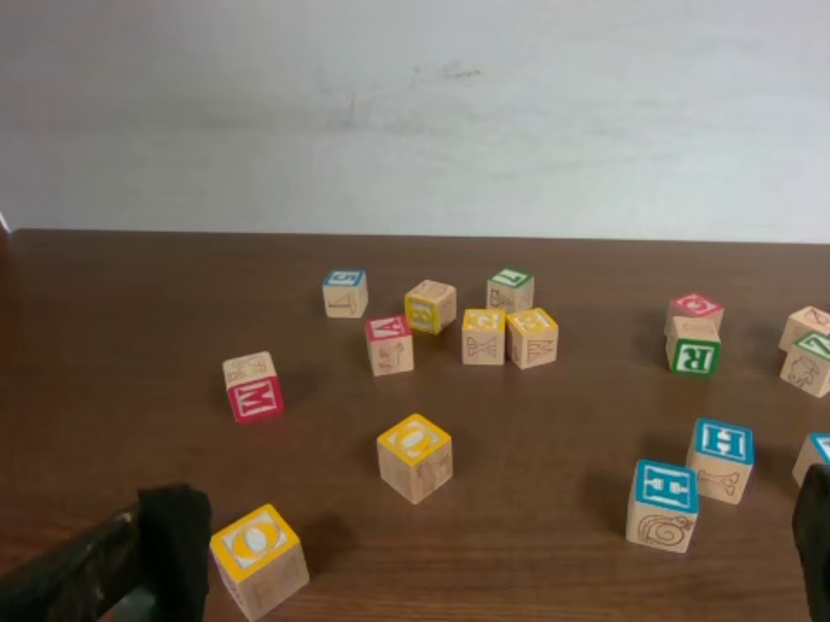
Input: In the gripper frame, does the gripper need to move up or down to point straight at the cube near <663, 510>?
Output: For pointing at the cube near <663, 510>, the required vertical shift in the gripper's own frame is down.
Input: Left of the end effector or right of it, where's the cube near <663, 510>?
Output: Should be right.
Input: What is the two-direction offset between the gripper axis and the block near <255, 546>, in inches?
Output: Move the gripper 4.0 in left and 5.1 in down.
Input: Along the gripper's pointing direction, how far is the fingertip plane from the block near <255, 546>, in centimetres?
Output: 10.5 cm in the pointing direction.
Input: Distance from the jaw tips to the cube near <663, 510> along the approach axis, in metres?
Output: The cube near <663, 510> is 0.129 m ahead.
